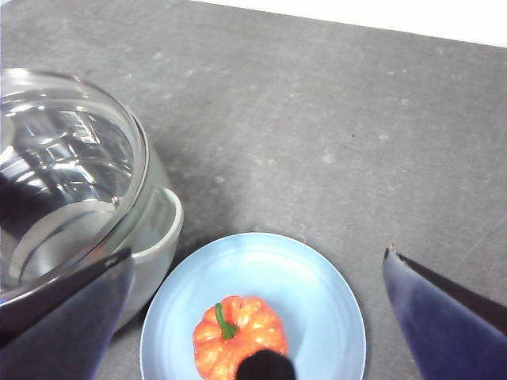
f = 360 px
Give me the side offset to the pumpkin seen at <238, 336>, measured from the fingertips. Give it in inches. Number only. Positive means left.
0.6
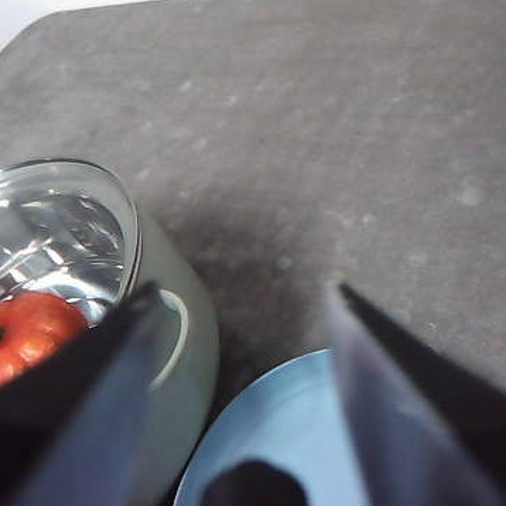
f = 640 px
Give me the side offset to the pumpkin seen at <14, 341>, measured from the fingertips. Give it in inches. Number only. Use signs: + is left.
5.5
